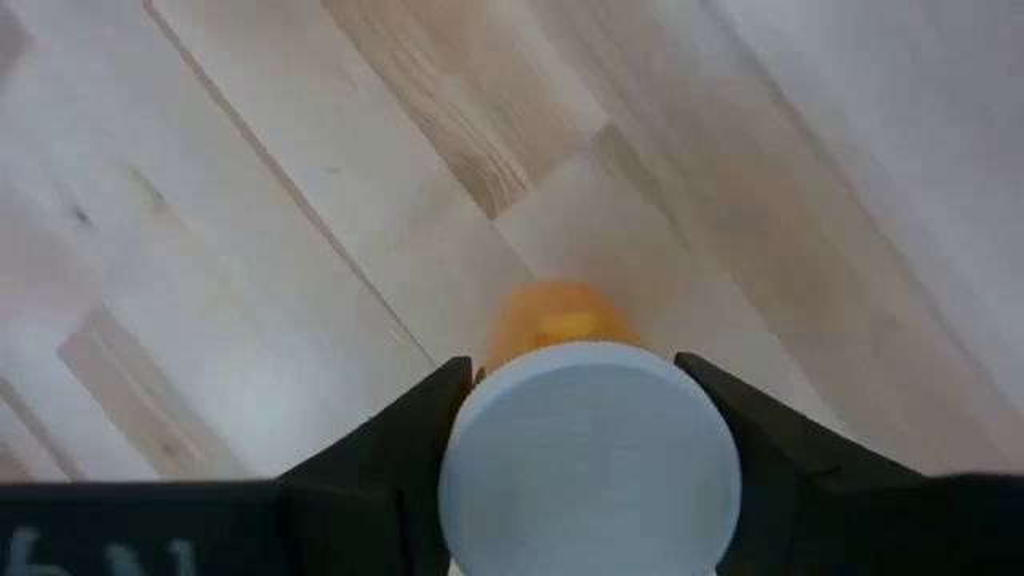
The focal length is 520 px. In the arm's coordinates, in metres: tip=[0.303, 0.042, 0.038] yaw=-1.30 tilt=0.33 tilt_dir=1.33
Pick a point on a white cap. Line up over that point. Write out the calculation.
White cap: at (591, 464)
Where the gripper would land: (567, 379)
Error right in the picture ≈ 0.011 m
Error up in the picture ≈ 0.003 m
Picture right, in the arm's axes = (cos(yaw), sin(yaw)) = (cos(-1.30), sin(-1.30)) = (0.267, -0.964)
Picture up, in the arm's axes = (-sin(yaw), cos(yaw)) = (0.964, 0.267)
Move = error right * picture right + error up * picture up = 0.011 * (0.267, -0.964) + 0.003 * (0.964, 0.267) = (0.006, -0.010) m
Target = tip + move = (0.303, 0.042) + (0.006, -0.010) = (0.309, 0.032) m
Distance to move = sqrt(0.006^2 + (-0.010)^2) = 0.012 m
Already lined up (within 0.02 m)? 0.012 < 0.02, so yes
